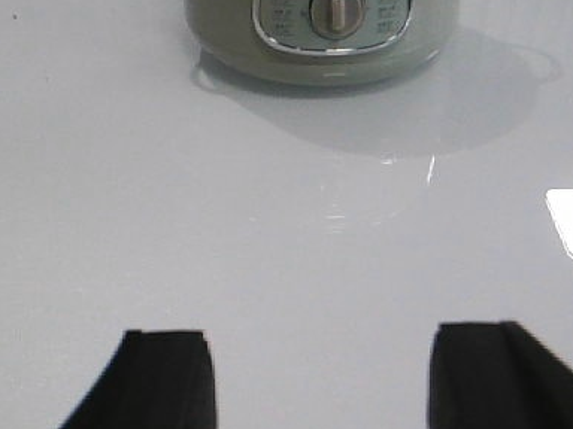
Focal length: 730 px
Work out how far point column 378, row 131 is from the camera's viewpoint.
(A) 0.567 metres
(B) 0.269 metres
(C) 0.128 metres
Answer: A
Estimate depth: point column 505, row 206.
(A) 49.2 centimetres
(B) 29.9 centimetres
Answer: A
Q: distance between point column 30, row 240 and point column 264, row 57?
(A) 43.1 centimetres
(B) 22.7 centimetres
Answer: B
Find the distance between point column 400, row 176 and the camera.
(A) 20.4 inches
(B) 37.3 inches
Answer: A
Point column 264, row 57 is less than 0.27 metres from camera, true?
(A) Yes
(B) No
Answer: B
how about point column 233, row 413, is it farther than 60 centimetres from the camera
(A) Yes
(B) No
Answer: B
